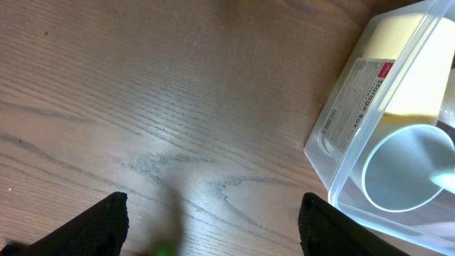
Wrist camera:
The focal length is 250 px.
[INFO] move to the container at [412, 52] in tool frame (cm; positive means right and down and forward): (+13.6, -3.8, +9.8)
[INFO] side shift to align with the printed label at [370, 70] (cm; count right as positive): +13.5
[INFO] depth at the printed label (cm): 20.9
